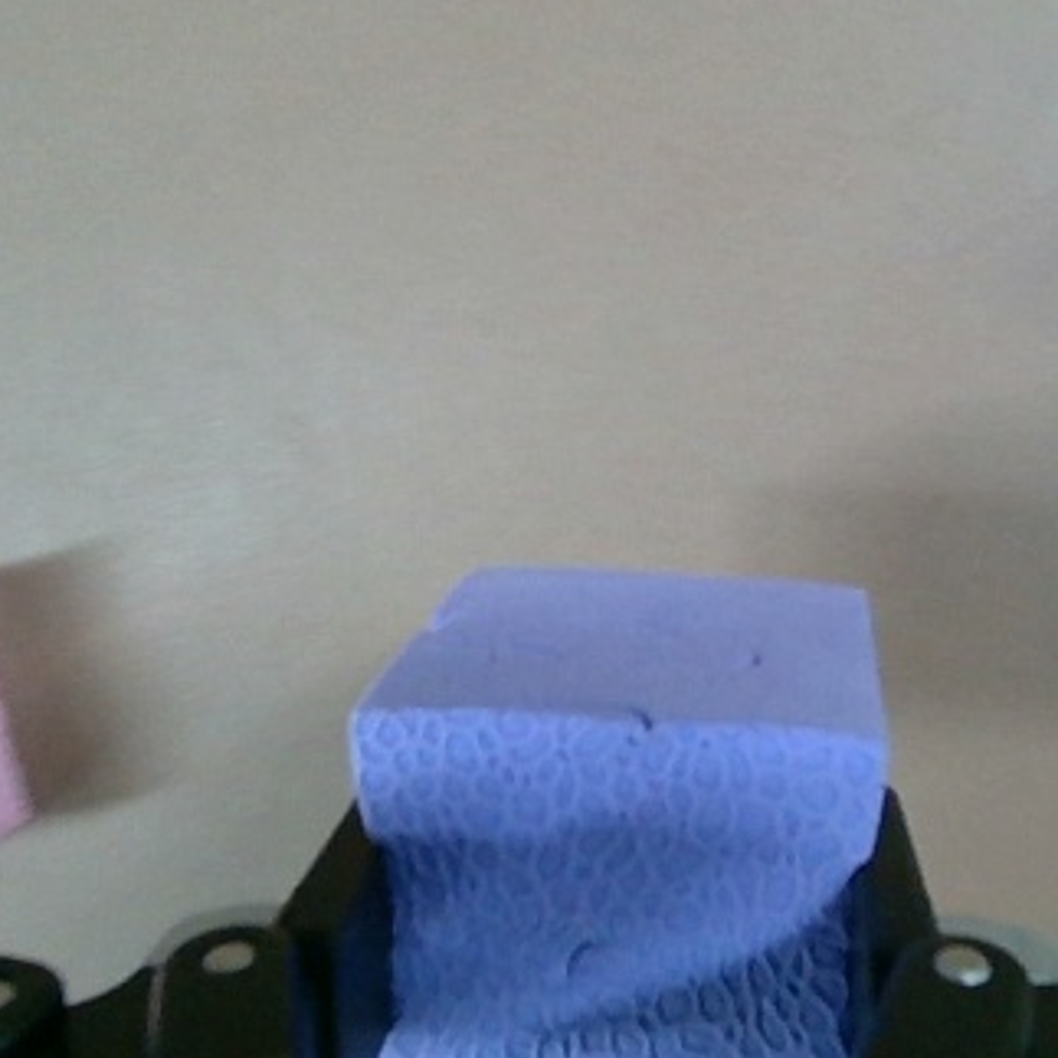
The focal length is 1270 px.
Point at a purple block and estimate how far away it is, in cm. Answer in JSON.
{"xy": [620, 771], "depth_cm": 12.9}
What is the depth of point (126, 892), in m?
0.296
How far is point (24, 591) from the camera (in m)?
0.294
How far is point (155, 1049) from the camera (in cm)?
9.8
